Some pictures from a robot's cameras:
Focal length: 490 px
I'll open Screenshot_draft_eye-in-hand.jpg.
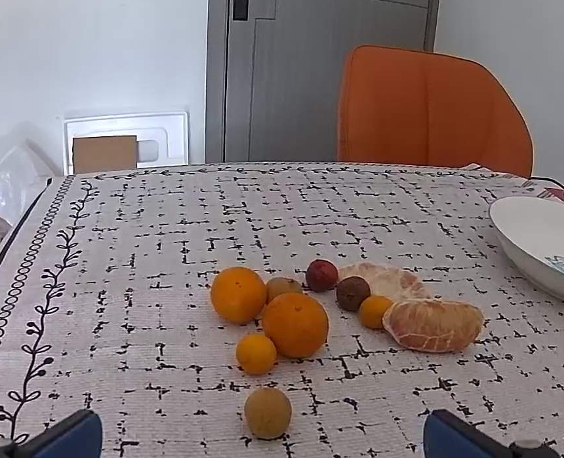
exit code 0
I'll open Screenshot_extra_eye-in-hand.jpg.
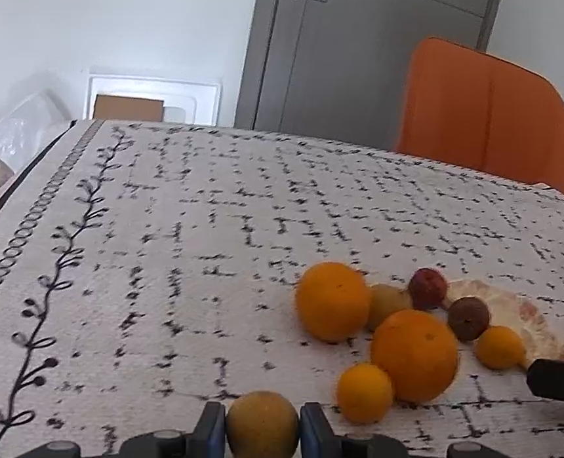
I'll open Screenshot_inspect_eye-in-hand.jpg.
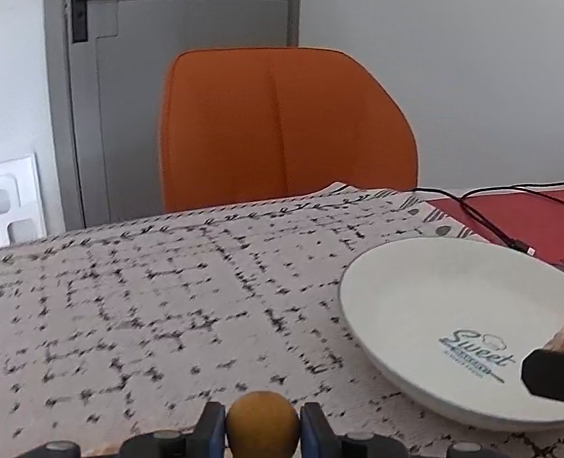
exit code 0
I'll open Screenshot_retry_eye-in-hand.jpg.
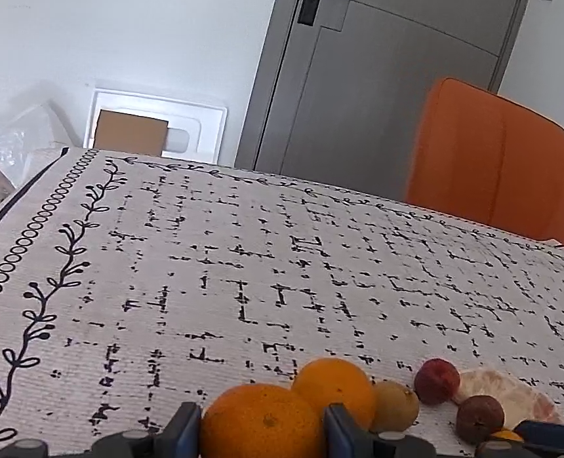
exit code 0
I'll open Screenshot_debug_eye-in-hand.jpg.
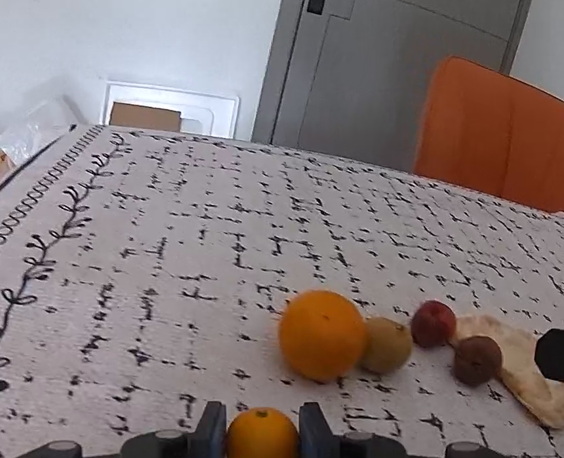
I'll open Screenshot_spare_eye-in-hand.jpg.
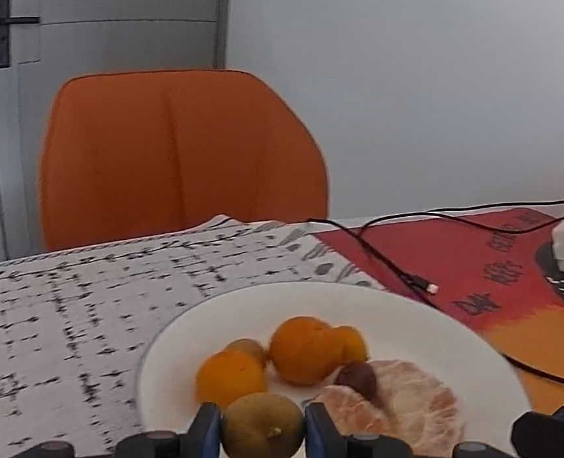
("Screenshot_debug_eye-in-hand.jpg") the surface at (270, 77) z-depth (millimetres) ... 1652
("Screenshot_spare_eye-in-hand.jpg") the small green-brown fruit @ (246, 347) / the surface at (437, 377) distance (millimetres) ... 117
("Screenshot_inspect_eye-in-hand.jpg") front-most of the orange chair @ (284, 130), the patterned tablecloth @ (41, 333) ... patterned tablecloth
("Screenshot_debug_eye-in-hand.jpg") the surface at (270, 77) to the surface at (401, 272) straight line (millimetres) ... 1456
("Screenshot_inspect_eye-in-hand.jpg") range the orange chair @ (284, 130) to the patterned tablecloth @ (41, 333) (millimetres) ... 603
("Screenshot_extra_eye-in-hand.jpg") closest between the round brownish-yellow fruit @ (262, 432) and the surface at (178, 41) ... round brownish-yellow fruit @ (262, 432)
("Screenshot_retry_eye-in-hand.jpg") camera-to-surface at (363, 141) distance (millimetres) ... 1766
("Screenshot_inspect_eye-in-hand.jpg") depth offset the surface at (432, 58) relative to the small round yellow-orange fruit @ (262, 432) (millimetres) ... 1044
